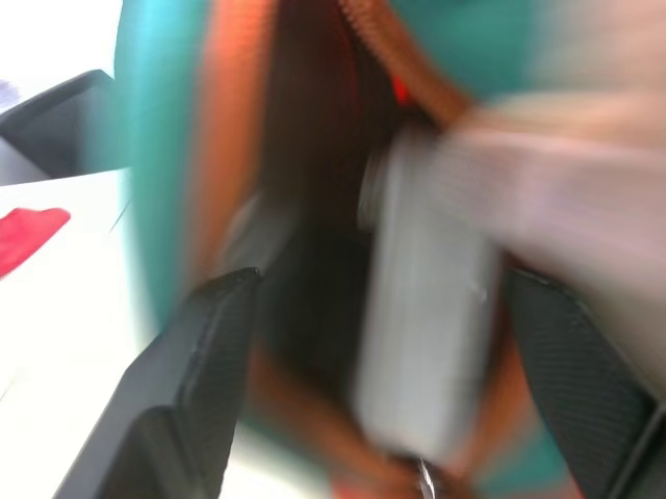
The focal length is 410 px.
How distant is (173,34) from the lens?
2.72 inches

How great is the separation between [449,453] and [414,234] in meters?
0.064

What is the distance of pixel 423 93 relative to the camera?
8.8 centimetres

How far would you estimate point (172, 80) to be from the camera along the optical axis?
0.231ft

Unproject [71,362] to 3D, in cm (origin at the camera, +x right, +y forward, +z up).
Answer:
(-20.4, 31.7, -8.7)

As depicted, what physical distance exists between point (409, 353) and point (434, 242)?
0.103ft

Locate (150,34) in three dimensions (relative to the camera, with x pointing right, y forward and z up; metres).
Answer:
(-0.031, 0.069, 0.037)

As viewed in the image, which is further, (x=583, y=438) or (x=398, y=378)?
(x=398, y=378)

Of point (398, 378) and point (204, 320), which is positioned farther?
point (398, 378)

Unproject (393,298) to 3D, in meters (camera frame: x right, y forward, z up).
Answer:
(0.017, 0.112, -0.013)

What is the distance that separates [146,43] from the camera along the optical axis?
0.229 ft

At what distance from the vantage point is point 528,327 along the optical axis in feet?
0.286

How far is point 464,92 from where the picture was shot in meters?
0.086

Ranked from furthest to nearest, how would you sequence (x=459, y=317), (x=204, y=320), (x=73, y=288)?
1. (x=73, y=288)
2. (x=459, y=317)
3. (x=204, y=320)

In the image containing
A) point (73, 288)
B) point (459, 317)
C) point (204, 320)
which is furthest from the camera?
point (73, 288)

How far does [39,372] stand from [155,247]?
0.316 meters

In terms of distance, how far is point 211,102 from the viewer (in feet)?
0.237

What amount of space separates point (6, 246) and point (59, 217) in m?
0.069

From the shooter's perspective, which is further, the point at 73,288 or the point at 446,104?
the point at 73,288

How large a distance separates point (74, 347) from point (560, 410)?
0.360 metres

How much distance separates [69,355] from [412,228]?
1.080 feet

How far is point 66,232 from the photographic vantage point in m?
0.502

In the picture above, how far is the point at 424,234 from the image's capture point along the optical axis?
0.105m
